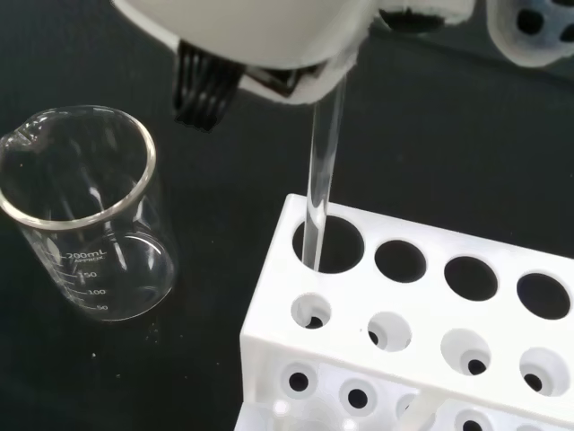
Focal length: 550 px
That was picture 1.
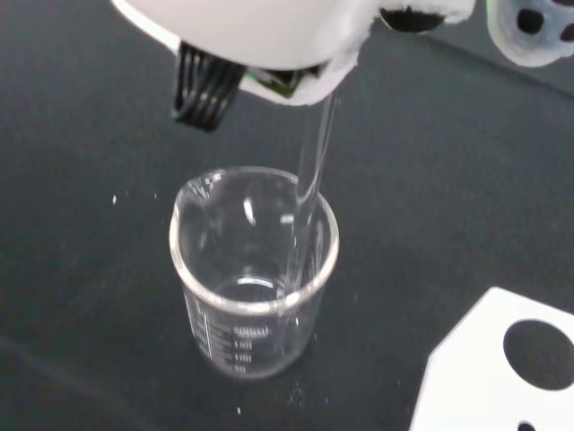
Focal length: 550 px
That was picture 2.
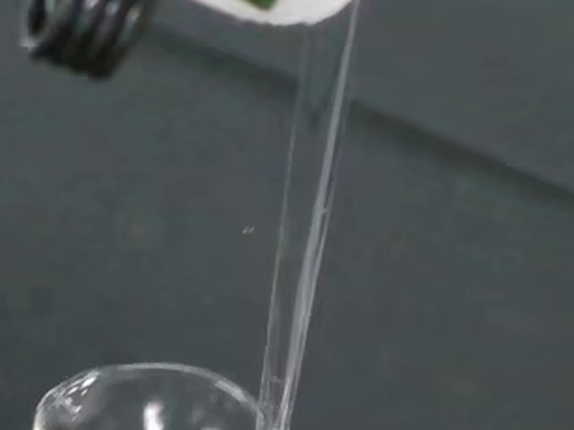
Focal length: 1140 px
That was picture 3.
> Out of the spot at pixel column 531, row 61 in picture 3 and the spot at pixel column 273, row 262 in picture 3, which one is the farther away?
spot at pixel column 531, row 61 in picture 3
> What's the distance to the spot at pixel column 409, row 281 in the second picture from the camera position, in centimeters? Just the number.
32.4
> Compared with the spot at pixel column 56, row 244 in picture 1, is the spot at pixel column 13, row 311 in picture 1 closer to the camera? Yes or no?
no
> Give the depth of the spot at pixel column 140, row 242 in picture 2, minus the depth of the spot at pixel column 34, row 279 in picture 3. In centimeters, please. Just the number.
-13.6
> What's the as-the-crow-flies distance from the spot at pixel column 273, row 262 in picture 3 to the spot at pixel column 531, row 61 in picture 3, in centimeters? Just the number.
20.9
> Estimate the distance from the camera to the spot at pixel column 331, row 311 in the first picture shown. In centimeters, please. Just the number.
21.2
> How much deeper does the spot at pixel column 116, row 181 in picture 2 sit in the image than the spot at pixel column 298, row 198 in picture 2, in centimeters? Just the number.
10.6
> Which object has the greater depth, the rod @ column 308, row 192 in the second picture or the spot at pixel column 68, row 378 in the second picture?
spot at pixel column 68, row 378 in the second picture
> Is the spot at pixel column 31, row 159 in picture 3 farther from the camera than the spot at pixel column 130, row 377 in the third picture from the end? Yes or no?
yes
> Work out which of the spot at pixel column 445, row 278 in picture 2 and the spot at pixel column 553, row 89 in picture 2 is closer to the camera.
spot at pixel column 445, row 278 in picture 2
